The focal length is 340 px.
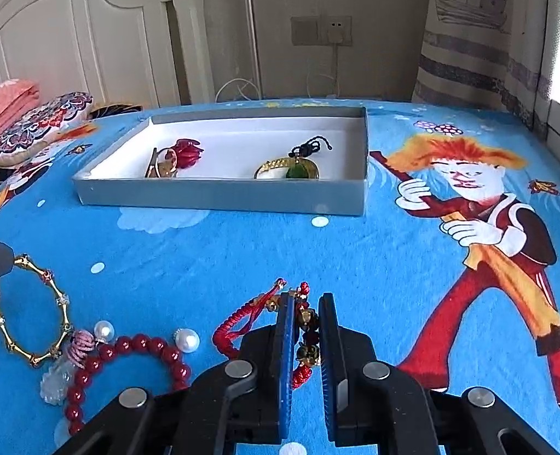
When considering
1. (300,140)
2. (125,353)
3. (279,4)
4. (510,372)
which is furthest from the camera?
(279,4)

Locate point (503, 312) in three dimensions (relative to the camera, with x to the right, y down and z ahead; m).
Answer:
(0.139, 0.054, 0.174)

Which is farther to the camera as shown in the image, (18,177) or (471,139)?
(18,177)

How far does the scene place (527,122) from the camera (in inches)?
15.05

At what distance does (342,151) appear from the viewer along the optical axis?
1.139 ft

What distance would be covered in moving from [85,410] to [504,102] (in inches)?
27.70

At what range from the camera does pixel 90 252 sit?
0.870 ft

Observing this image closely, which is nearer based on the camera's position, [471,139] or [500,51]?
[471,139]

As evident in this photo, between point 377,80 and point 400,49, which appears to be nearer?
point 400,49

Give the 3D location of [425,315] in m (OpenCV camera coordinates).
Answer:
(0.086, 0.053, 0.184)

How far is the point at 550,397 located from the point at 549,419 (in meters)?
0.014

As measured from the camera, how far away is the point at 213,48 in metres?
0.949

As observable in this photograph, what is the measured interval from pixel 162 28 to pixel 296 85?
1.568ft

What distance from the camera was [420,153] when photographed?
333mm

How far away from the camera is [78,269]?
0.248m

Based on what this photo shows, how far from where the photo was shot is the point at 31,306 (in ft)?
0.717

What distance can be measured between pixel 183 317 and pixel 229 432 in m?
0.149

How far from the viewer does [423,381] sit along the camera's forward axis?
0.500 feet

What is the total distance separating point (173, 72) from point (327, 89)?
1.647 feet

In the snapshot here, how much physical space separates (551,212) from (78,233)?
0.452 metres

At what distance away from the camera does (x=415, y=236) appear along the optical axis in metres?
0.238

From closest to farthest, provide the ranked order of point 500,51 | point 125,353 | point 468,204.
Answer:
point 125,353
point 468,204
point 500,51

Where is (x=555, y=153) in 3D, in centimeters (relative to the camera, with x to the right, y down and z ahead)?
(35.4, -9.6, 32.2)
